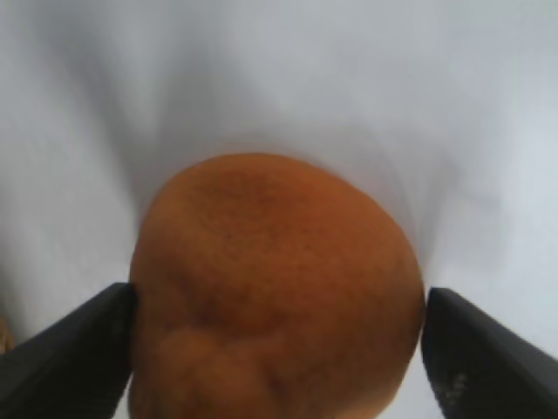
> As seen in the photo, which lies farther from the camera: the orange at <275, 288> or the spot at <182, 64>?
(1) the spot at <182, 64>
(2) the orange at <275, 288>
(1)
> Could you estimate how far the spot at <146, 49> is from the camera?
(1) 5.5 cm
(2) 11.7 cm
(2)
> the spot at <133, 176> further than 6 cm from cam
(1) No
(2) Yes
(2)
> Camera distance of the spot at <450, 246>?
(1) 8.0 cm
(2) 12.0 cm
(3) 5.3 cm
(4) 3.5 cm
(2)
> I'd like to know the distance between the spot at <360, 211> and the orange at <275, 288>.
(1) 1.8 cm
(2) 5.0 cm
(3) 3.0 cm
(3)
